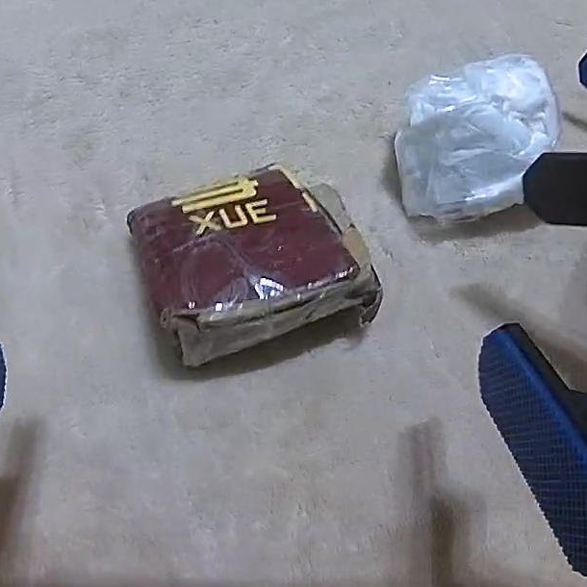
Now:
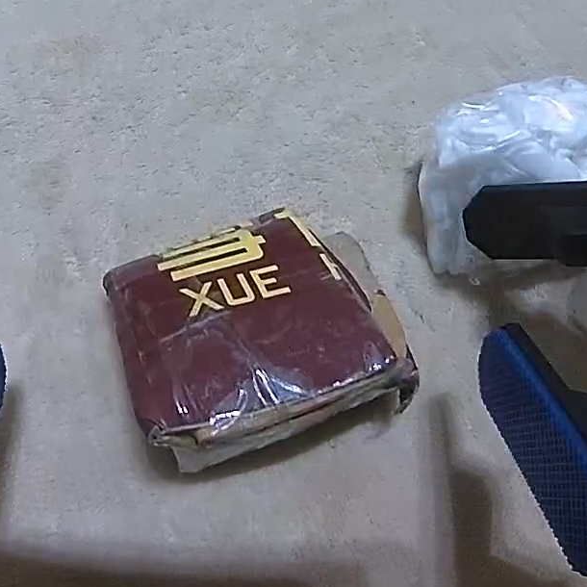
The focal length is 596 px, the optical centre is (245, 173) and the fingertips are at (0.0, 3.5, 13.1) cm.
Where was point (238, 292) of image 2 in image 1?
[235, 218]
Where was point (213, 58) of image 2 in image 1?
[220, 46]
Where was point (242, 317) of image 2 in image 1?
[237, 234]
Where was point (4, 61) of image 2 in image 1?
[45, 47]
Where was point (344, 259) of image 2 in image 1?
[322, 200]
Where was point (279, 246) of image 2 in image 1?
[269, 188]
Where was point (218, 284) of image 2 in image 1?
[219, 213]
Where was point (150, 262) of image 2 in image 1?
[165, 201]
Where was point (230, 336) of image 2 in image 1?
[227, 247]
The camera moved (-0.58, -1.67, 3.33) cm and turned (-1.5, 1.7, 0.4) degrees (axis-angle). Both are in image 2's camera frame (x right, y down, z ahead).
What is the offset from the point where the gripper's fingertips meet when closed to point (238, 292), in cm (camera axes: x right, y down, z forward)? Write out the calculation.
Same point in image 1: (235, 218)
Lens distortion: small
Corrected for the turn = (235, 218) rotated by (1.5, -1.7, -0.4) degrees = (218, 202)
Disparity in y = 202 - 292 = -90 px
Pixels from centre = 202 - 173 = 29 px
Depth = (focal length × move down - pixels from centre × move ahead) / disparity = (596 × (-1.67) - 29 × 3.33) / (-90) = (-995.32 - 96.57) / (-90) = -1091.89 / (-90) = 12.1 cm
Right of the camera = (x - centre x) × depth / focal length = (238 - 245) × 12.1 / 596 = -0.1 cm
Down from the camera = (y - centre y) × depth / focal length = (292 - 173) × 12.1 / 596 = 2.4 cm
From the fingertips = (right, down, depth) - fingertips = (-0.1, 2.4, 12.1) - (0.0, 3.5, 13.1) = (-0.1, -1.1, -1.0) cm
Between the fingers? maybe
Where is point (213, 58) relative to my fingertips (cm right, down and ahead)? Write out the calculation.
Same point in image 1: (220, 46)
Lens distortion: small
Corrected for the turn = (220, 46) rotated by (1.5, -1.7, -0.4) degrees = (201, 30)
Disparity in y = 30 - 58 = -28 px
Pixels from centre = 30 - 173 = -143 px
Depth = (focal length × move down - pixels from centre × move ahead) / disparity = (596 × (-1.67) - (-143) × 3.33) / (-28) = (-995.32 - (-476.19)) / (-28) = -519.13 / (-28) = 18.5 cm
Right of the camera = (x - centre x) × depth / focal length = (213 - 245) × 18.5 / 596 = -1.0 cm
Down from the camera = (y - centre y) × depth / focal length = (58 - 173) × 18.5 / 596 = -3.6 cm
From the fingertips = (right, down, depth) - fingertips = (-1.0, -3.6, 18.5) - (0.0, 3.5, 13.1) = (-1.0, -7.1, 5.4) cm
Between the fingers? no
